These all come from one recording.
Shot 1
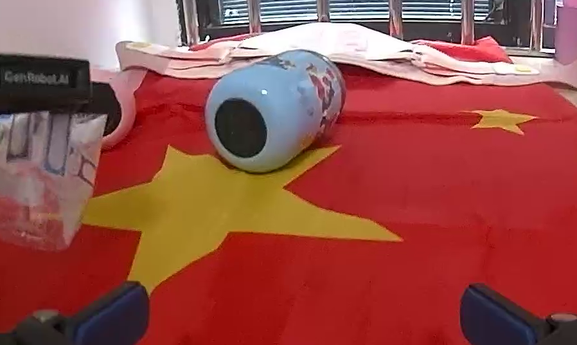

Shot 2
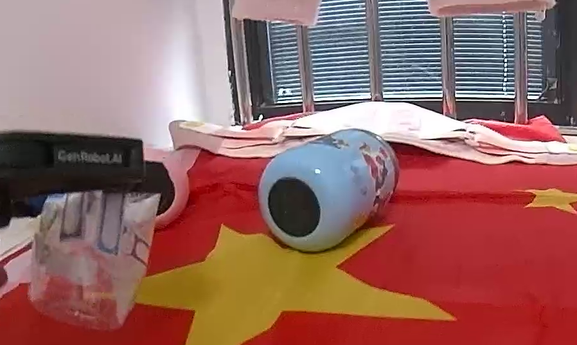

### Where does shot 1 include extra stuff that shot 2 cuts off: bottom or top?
Bottom

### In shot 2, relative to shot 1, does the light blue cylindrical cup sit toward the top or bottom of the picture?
Bottom

